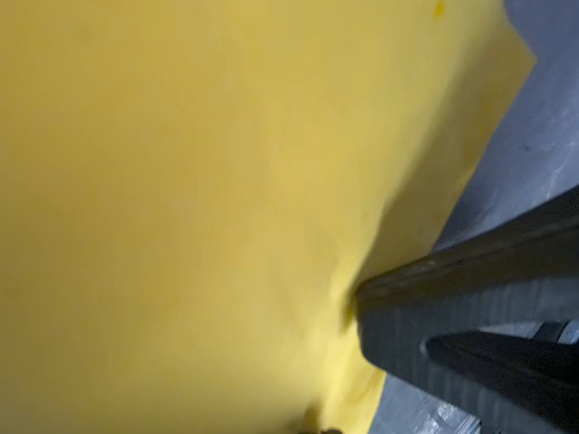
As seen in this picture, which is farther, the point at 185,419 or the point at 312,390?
the point at 312,390

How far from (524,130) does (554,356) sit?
0.213ft

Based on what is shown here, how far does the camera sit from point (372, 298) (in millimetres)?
79

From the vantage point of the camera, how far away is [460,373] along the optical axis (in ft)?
0.251

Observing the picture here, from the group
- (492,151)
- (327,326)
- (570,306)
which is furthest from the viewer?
(492,151)

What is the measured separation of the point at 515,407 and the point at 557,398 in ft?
0.039

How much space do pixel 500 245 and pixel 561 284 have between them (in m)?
0.014

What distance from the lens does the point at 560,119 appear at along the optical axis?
0.130 meters

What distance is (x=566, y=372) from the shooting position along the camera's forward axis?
0.084 meters

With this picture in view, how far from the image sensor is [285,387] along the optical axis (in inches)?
3.20

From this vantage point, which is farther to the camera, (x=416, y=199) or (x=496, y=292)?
(x=416, y=199)

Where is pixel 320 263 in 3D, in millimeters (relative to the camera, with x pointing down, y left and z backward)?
(9, -7, -76)

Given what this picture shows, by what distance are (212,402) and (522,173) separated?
0.120 m

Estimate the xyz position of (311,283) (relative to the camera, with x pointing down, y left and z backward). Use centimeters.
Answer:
(1.3, -0.5, -7.7)

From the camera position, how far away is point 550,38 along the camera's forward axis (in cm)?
10.5

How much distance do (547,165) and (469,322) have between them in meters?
0.100

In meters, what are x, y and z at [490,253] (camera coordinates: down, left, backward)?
(0.007, -0.040, -0.072)

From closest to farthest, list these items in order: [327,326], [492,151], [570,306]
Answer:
[570,306] < [327,326] < [492,151]

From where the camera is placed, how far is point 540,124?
4.77 inches

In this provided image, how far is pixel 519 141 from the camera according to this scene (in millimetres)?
117

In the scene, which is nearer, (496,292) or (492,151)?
(496,292)

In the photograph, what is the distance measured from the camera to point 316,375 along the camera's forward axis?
0.285ft

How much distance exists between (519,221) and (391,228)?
2.6cm
